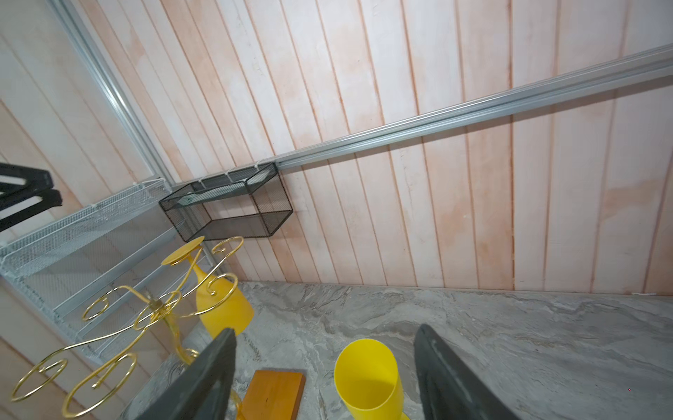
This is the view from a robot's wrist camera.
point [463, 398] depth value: 64 mm
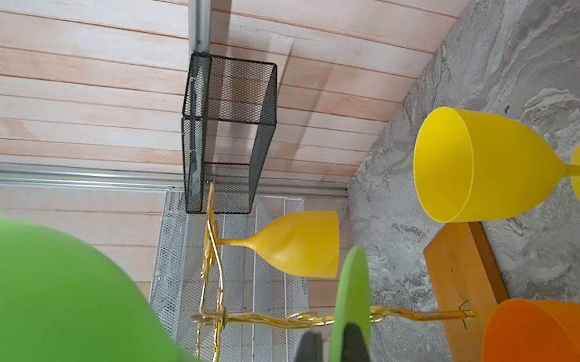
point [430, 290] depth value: 636 mm
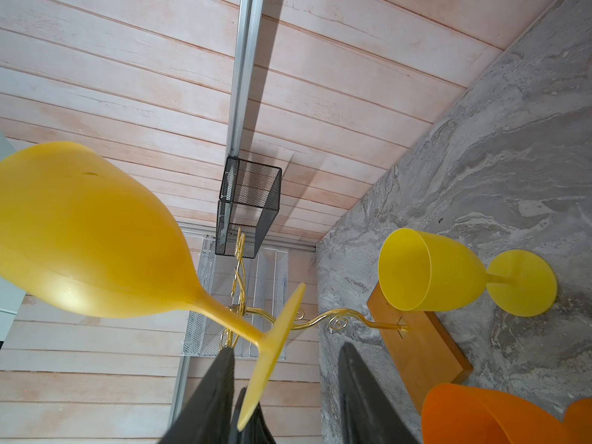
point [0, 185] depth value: 120 mm
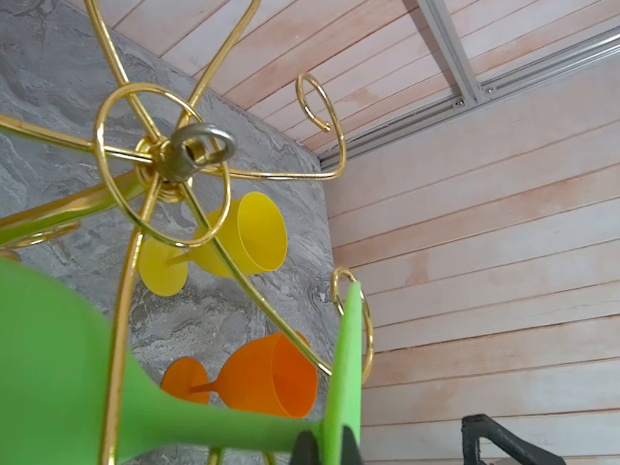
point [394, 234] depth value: 908 mm
